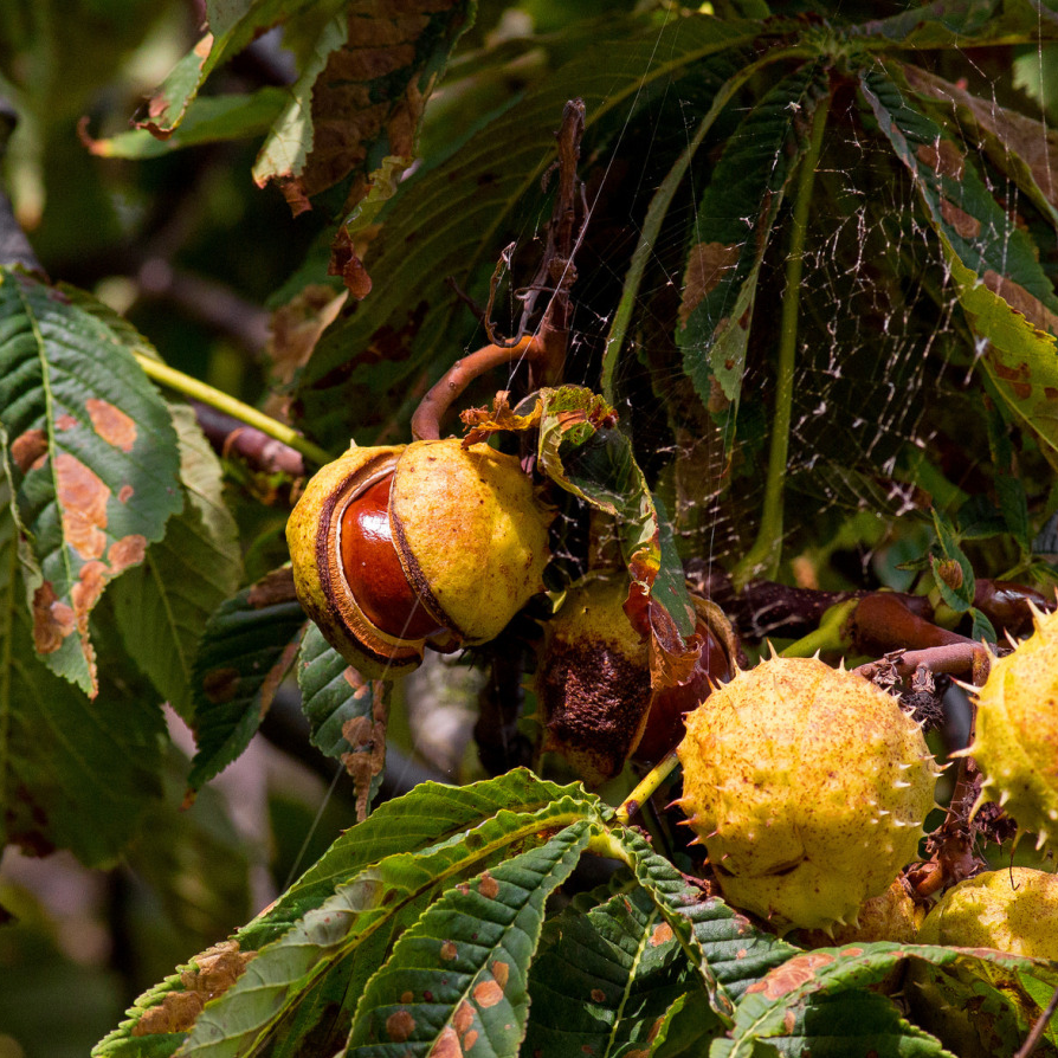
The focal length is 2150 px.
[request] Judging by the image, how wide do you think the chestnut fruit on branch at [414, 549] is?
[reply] I'd say 0.053 m.
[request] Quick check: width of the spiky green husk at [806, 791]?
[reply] My estimate is 0.050 m.
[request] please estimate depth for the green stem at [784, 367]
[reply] Maybe 0.494 m.
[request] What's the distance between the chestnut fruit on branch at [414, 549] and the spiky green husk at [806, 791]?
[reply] I'd say 0.091 m.
